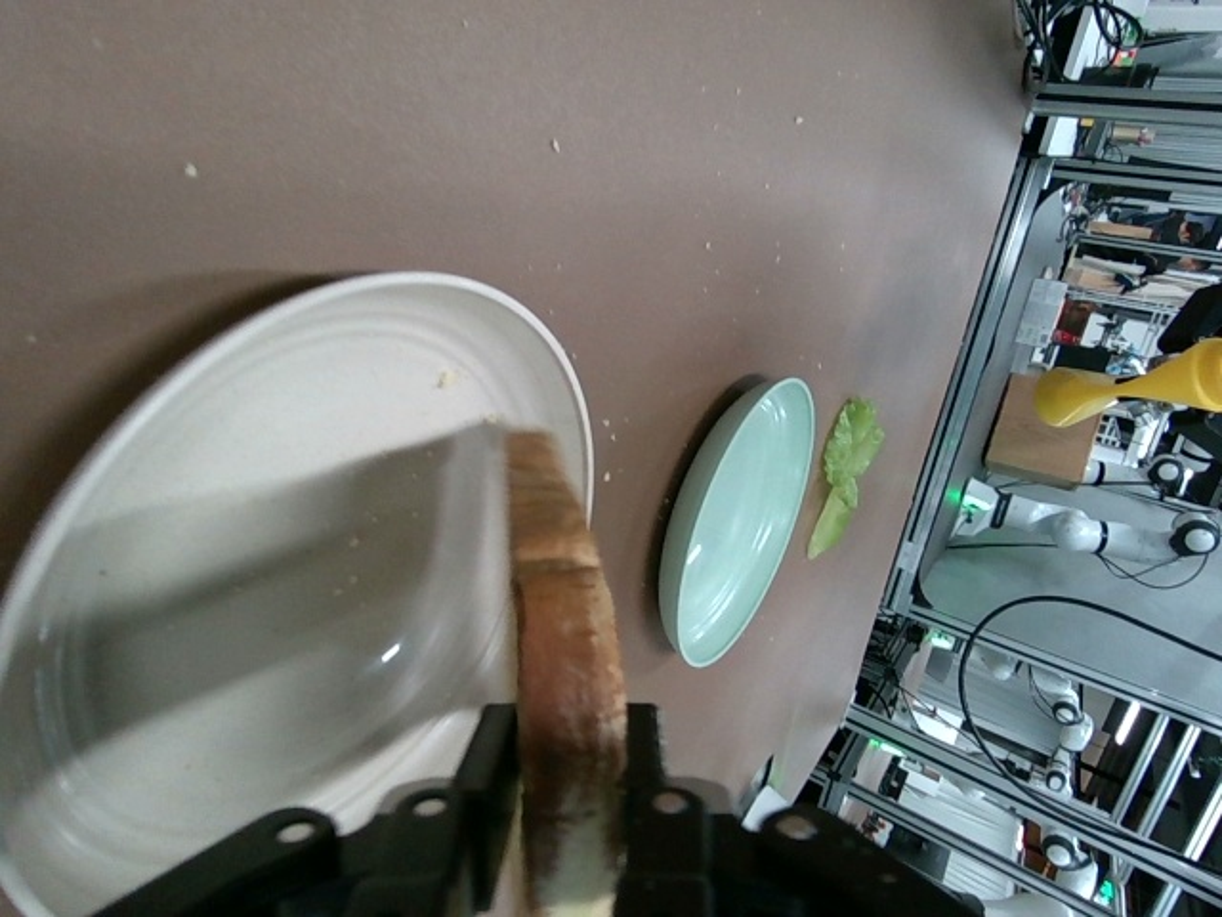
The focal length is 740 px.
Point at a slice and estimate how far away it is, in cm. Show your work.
Position in the image: (566, 709)
Opposite edges: (518, 675), (621, 670)
Size in pixels = √((621 - 518)² + (675 - 670)²) = 103 px
Real size ≈ 2.0 cm
Depth = focal length · real size / size in pixels = 740 · 2.0 / 103 = 14.4 cm
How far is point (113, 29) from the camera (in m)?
0.142
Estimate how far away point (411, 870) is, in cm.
9.6
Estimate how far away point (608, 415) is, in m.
0.343
